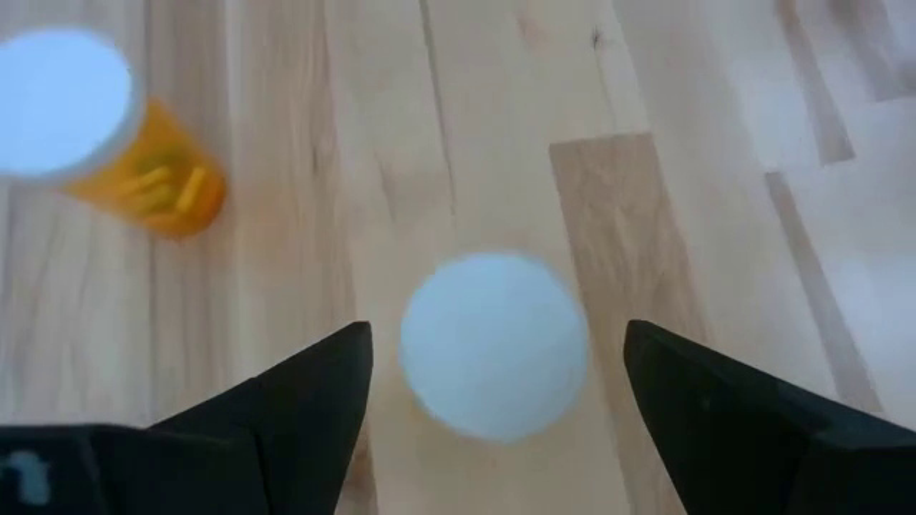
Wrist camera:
Q1. If x were measured rightward from the left edge, which of the bottle @ (93, 140) and the image centre would have the higher x, the object or the centre?
A1. The centre.

Q2. Is there more horizontal room between the white cap @ (72, 90) and the left edge of the photo than between it and the right edge?
A2. No.

Q3. If an object at the centre and the bottle @ (93, 140) were listed from right to left, would the bottle @ (93, 140) be listed before or after the centre object?
A3. After.

